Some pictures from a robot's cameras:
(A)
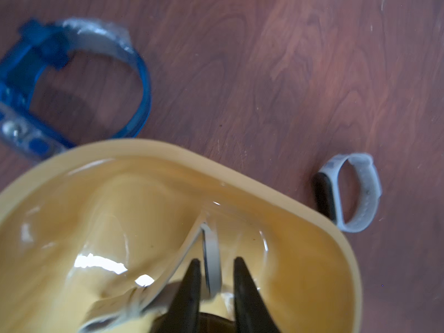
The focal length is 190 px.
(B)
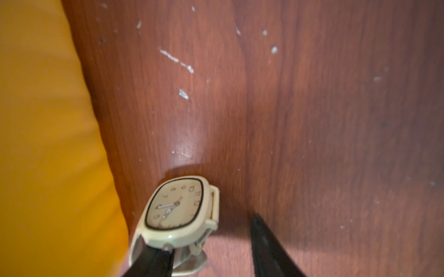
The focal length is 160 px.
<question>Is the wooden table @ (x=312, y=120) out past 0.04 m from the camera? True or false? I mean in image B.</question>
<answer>true</answer>
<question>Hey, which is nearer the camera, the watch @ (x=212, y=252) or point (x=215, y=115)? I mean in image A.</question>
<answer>Should be the watch @ (x=212, y=252).</answer>
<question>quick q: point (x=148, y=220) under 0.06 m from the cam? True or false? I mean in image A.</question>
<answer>false</answer>
